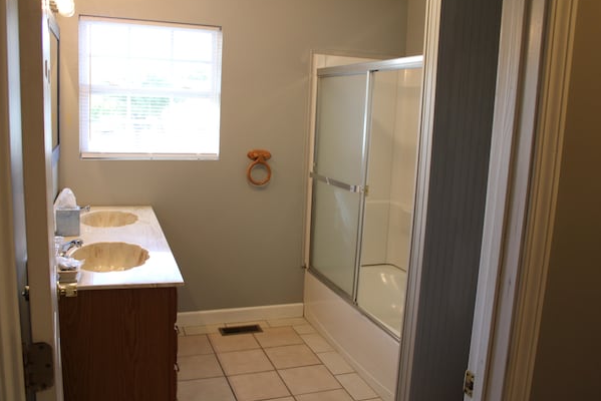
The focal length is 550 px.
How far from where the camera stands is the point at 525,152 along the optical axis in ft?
3.70

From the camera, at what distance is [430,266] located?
251cm

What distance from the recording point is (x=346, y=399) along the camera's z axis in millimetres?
3098

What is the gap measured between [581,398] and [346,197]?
247cm

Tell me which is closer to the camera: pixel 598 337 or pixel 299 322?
pixel 598 337

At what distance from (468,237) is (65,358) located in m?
1.80

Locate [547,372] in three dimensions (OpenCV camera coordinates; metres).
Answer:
(0.55, 0.39, 1.24)

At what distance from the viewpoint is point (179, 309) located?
3.96 m

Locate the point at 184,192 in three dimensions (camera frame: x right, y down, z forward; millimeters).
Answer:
(-811, -52, 3846)

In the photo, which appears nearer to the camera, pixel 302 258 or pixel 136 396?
pixel 136 396

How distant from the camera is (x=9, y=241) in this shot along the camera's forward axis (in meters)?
0.89

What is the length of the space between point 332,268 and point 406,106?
124 centimetres

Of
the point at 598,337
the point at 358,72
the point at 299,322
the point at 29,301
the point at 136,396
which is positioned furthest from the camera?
the point at 299,322

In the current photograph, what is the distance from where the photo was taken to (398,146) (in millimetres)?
3985

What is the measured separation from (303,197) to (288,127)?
542 millimetres

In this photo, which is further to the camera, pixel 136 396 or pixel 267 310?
pixel 267 310

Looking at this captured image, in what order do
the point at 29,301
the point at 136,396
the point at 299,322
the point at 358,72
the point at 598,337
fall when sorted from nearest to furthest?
the point at 29,301
the point at 598,337
the point at 136,396
the point at 358,72
the point at 299,322

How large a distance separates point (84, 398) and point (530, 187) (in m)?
1.88

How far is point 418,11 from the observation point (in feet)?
13.4

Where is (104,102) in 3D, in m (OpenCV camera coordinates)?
(-1.29, -0.64, 3.63)

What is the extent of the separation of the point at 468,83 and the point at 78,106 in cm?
241

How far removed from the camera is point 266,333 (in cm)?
398

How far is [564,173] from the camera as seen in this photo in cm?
113
